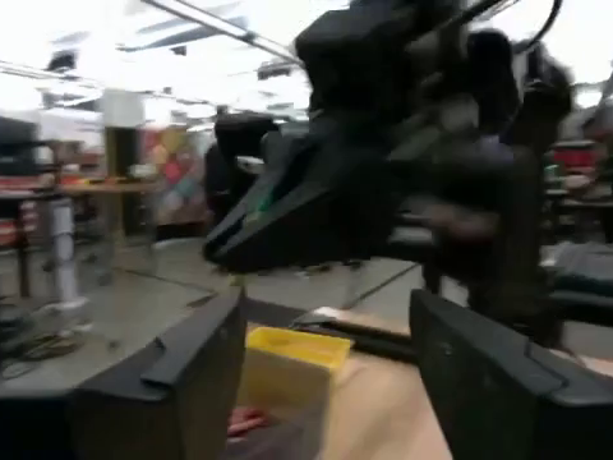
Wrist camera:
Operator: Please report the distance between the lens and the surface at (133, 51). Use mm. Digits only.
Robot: 4870
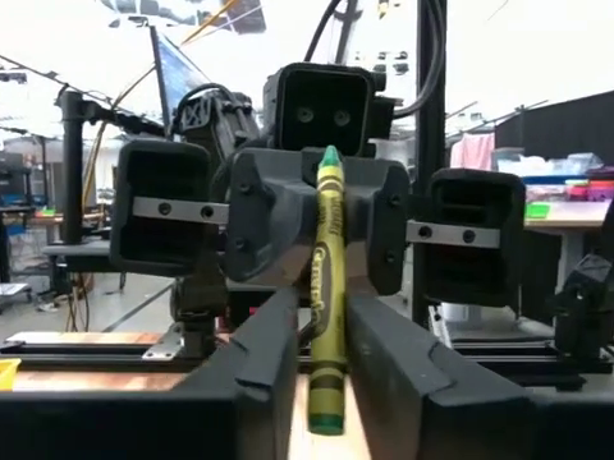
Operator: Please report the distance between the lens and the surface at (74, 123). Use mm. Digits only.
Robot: 1016
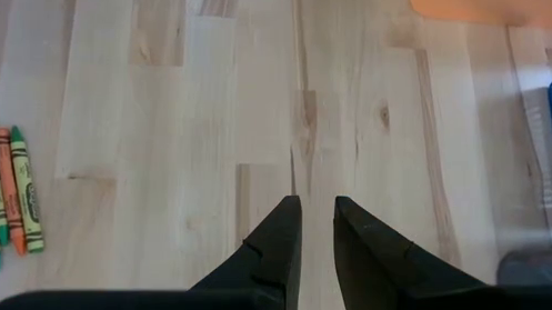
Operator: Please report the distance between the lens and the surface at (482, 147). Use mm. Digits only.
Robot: 316
